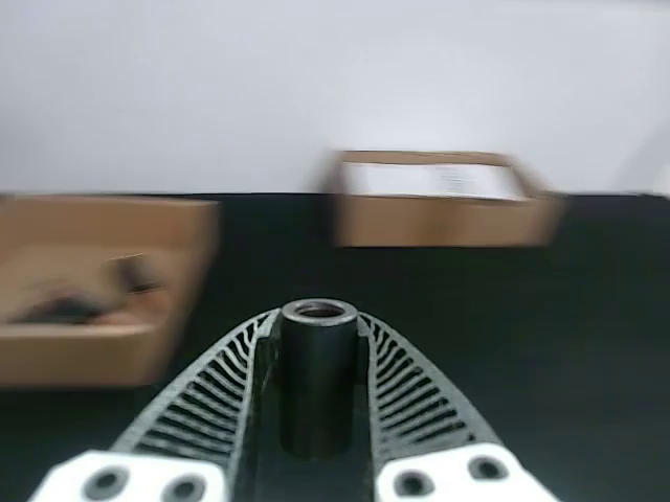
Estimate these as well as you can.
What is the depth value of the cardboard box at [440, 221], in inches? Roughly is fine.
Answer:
Approximately 16 in.
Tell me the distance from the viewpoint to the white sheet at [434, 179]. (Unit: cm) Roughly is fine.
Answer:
46 cm or so.
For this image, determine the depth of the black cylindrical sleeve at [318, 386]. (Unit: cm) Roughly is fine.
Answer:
It's roughly 12 cm from the lens.
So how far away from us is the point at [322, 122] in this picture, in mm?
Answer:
Looks like 480 mm.
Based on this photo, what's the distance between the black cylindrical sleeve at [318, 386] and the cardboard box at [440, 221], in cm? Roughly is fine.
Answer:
Estimated: 32 cm.
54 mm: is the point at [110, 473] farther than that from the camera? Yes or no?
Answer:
yes
